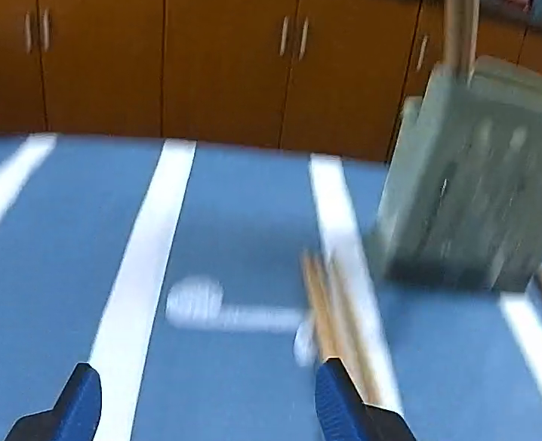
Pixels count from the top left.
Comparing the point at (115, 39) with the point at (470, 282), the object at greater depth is the point at (115, 39).
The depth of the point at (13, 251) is 11 inches.
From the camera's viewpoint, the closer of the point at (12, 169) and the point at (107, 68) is the point at (12, 169).
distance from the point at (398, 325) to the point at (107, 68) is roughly 50 inches
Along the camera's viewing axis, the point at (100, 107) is 54 inches out.
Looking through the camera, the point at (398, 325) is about 11 inches away.
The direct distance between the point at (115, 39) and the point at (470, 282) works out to 49 inches.
